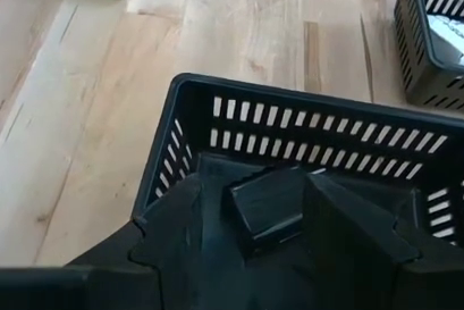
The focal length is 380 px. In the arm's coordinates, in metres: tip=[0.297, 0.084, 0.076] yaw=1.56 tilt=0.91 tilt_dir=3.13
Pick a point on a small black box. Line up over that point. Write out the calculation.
Small black box: pixel (268, 209)
Spot straight below the gripper: (246, 261)
Error right in the picture: about 0.009 m
Error up in the picture: about 0.017 m
Picture right, in the arm's axes = (cos(yaw), sin(yaw)) = (cos(1.56), sin(1.56)) = (0.011, 1.000)
Picture up, in the arm's axes = (-sin(yaw), cos(yaw)) = (-1.000, 0.011)
Move = error right * picture right + error up * picture up = 0.009 * (0.011, 1.000) + 0.017 * (-1.000, 0.011) = (-0.017, 0.009) m
New position = tip + move = (0.297, 0.084) + (-0.017, 0.009) = (0.280, 0.093) m
Distance to move = sqrt((-0.017)^2 + 0.009^2) = 0.019 m
Lined up before moving (within 0.02 m)? 0.019 < 0.02, so yes
